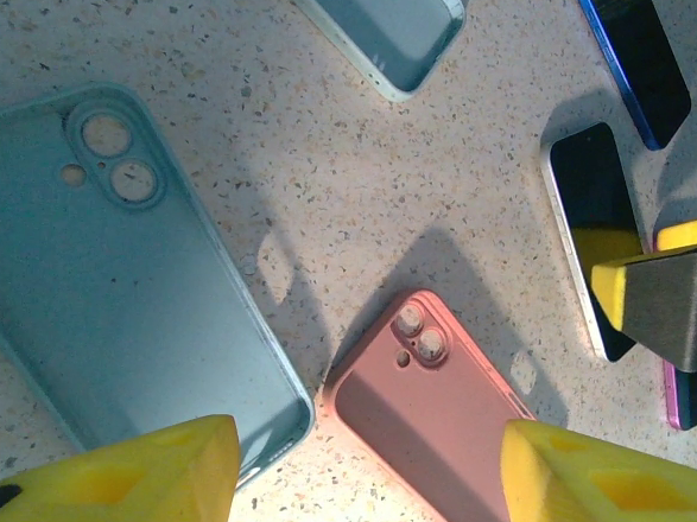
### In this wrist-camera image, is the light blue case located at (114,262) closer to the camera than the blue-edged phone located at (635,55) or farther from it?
Closer.

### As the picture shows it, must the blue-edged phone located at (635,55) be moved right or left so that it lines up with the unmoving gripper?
Left.

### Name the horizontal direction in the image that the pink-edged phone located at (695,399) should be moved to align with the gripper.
Left.

